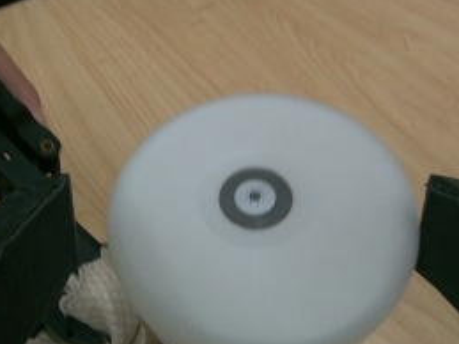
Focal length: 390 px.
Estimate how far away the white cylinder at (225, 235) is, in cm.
9.3
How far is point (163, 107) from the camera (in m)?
0.30
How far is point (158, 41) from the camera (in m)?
0.36
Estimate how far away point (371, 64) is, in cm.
30.8
